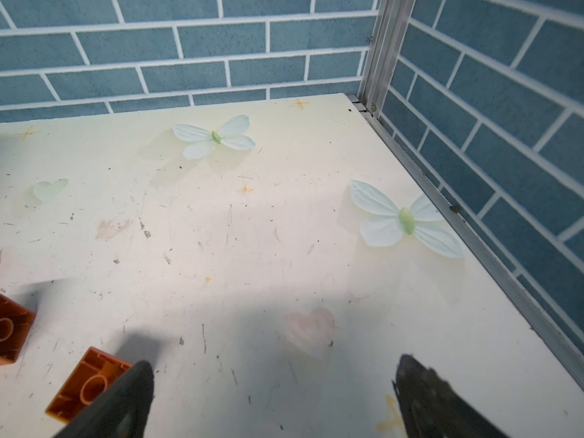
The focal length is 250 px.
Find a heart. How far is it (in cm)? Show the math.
Position in the image: (311, 329)
Edge pixels: (288, 339), (335, 329)
Size in pixels = √((335 − 288)² + (339 − 329)²) = 48 px
Actual size ≈ 3.4 cm
Distance = focal length × actual size ÷ size in pixels = 250 × 3.4 ÷ 48 = 17.7 cm
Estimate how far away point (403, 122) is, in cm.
37.9
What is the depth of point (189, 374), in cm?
15.6
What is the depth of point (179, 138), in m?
0.324
